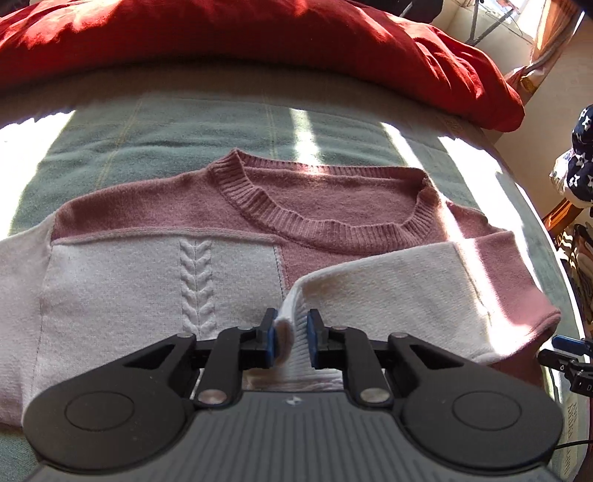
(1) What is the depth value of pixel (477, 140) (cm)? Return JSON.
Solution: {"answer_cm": 48.5}
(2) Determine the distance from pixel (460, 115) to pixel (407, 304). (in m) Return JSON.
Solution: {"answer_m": 0.575}
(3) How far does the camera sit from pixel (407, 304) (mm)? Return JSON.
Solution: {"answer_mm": 184}
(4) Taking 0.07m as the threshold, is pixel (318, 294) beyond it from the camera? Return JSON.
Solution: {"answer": true}
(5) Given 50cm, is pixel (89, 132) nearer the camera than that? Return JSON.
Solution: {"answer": true}
